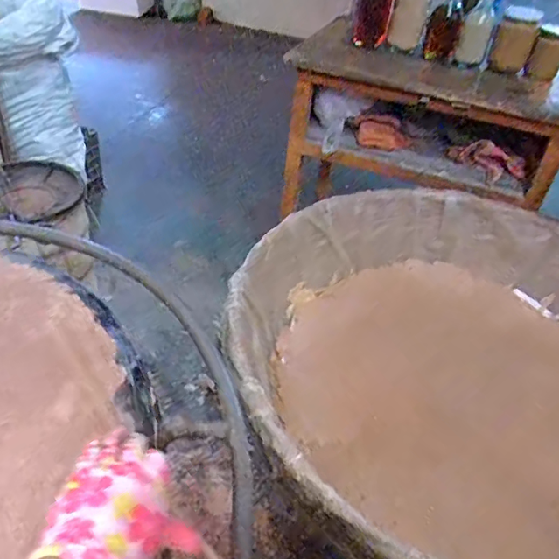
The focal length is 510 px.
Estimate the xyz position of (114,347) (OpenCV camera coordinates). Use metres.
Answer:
(-0.177, 0.073, 0.535)

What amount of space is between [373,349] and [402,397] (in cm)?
11.1

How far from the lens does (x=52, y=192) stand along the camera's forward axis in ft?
3.709

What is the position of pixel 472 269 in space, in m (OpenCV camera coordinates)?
(0.424, -0.022, 1.138)

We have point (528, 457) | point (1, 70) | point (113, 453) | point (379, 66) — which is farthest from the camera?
point (1, 70)

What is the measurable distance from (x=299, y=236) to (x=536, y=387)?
49.9cm

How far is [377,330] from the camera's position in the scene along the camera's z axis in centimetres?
106.3

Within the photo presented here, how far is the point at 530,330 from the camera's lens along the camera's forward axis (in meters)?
0.980

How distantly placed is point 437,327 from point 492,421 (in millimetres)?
199

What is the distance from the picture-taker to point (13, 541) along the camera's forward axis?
1.285 ft

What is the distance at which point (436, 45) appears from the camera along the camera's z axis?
1060 millimetres

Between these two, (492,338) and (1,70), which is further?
(1,70)

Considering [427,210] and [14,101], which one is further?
[14,101]

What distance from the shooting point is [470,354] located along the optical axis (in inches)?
39.79

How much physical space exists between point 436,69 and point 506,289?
0.457m

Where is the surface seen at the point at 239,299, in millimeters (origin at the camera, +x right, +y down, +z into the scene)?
(-58, 29, 729)

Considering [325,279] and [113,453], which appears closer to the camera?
[113,453]

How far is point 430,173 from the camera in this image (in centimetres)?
109.5

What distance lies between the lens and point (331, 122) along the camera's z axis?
1.132 meters

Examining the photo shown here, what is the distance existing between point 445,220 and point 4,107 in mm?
1267

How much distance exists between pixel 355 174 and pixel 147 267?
130.5 cm

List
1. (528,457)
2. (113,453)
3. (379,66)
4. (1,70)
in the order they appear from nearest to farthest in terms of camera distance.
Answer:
1. (113,453)
2. (528,457)
3. (379,66)
4. (1,70)

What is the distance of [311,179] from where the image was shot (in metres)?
1.249
